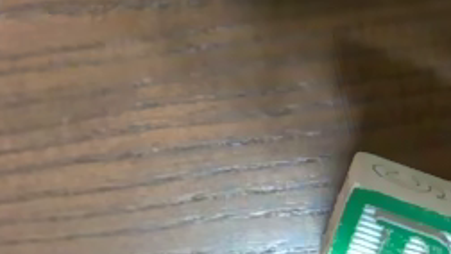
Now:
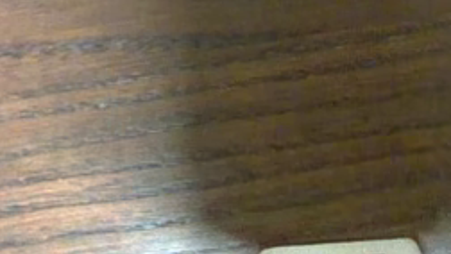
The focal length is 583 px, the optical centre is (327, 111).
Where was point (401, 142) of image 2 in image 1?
[436, 80]
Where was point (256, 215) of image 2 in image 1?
[321, 137]
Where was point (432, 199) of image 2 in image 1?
out of view
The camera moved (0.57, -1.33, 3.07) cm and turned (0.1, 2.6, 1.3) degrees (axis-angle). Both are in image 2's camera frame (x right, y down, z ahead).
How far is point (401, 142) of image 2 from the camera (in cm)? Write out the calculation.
Match in image 1: (436, 80)
Lens distortion: small
With the camera's turn undone = (436, 80) rotated by (-0.1, -2.6, -1.3) degrees = (408, 79)
Parallax in y = 79 - 142 = -63 px
Pixels from centre = 79 - 111 = -32 px
Depth = (focal length * move down - pixels from centre * move ahead) / parallax = (583 * (-1.33) - (-32) * 3.07) / (-63) = (-775.39 - (-98.24)) / (-63) = -677.15 / (-63) = 10.7 cm
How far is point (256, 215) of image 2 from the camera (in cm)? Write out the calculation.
Match in image 1: (321, 137)
Lens distortion: small
With the camera's turn undone = (321, 137) rotated by (-0.1, -2.6, -1.3) degrees = (295, 138)
Parallax in y = 138 - 215 = -77 px
Pixels from centre = 138 - 111 = 27 px
Depth = (focal length * move down - pixels from centre * move ahead) / parallax = (583 * (-1.33) - 27 * 3.07) / (-77) = (-775.39 - 82.89) / (-77) = -858.28 / (-77) = 11.1 cm
